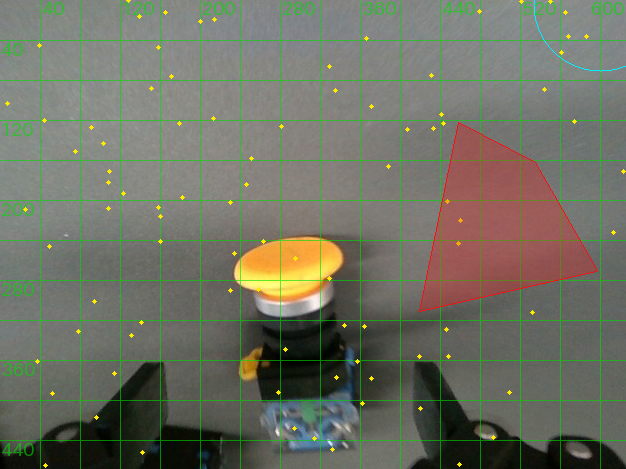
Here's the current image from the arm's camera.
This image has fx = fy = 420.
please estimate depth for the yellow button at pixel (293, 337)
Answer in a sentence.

I'd say 157 millimeters.

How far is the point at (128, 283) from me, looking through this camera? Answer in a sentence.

It's 181 millimeters away.

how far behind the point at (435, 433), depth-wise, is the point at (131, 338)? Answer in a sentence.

It's 67 millimeters farther away.

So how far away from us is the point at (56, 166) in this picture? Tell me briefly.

Roughly 168 millimeters.

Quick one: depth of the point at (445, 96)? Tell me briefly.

Depth: 154 millimeters.

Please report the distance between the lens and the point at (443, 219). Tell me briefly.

166 millimeters, roughly.

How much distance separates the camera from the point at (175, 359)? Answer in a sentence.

The point at (175, 359) sits about 190 millimeters away.

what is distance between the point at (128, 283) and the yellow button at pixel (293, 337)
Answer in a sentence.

The distance is about 78 millimeters.

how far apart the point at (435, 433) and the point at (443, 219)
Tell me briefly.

roughly 79 millimeters

